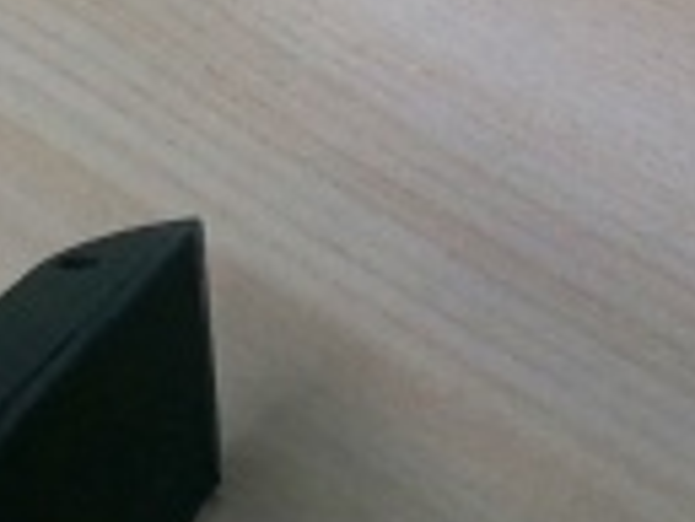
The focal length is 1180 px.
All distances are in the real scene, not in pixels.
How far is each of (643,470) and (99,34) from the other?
7.3 centimetres

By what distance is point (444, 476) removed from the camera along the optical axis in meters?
0.103

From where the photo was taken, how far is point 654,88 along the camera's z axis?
11.6 cm

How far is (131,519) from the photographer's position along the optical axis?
78mm

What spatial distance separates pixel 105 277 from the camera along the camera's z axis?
3.04 inches

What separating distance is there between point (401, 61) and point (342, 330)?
1.19 inches

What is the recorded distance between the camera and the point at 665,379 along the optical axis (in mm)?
103

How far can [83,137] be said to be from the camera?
0.124 meters

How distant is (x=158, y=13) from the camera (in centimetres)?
13.0

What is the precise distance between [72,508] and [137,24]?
0.233 feet

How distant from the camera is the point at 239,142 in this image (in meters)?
0.121

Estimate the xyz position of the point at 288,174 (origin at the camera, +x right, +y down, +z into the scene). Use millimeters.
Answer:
(-5, -9, 119)

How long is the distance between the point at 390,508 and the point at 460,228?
1.08 inches

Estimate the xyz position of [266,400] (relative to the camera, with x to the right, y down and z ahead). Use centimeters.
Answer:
(-0.7, 1.2, 10.9)

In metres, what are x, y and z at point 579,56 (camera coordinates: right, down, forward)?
(0.024, -0.021, 0.119)

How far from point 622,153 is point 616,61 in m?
0.011

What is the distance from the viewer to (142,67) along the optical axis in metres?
0.127
